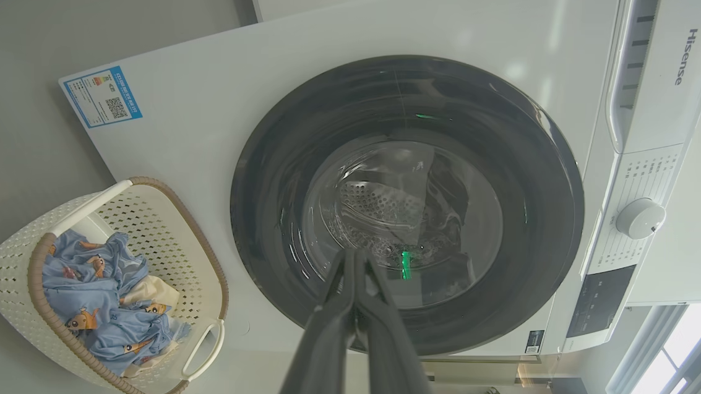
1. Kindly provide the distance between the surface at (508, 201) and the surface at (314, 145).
around 25.3 centimetres
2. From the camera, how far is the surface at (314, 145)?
around 38.4 centimetres
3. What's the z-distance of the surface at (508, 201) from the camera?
around 38.7 centimetres
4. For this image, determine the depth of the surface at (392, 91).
around 33.7 centimetres
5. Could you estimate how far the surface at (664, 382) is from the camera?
around 226.0 centimetres
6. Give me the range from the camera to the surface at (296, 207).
around 43.9 centimetres
